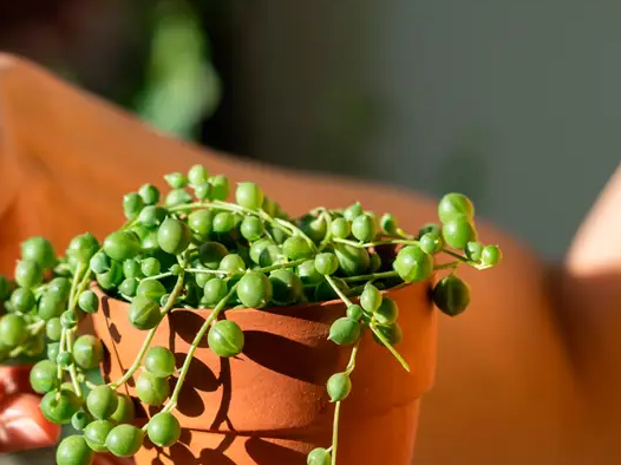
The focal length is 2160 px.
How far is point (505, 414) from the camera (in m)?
0.725
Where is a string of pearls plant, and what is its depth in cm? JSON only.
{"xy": [69, 384], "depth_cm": 53.9}
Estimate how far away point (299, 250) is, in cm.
50.9
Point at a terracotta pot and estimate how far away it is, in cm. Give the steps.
Position in the image: (281, 418)
Edges: (137, 453), (425, 392)
Size in the image = sqrt((425 - 137)^2 + (453 - 392)^2) = 294 px
Real size: about 7.2 cm
Distance = focal length * real size / size in the image = 2160 * 7.2 / 294 = 52.9 cm
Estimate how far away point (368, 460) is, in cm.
53.8
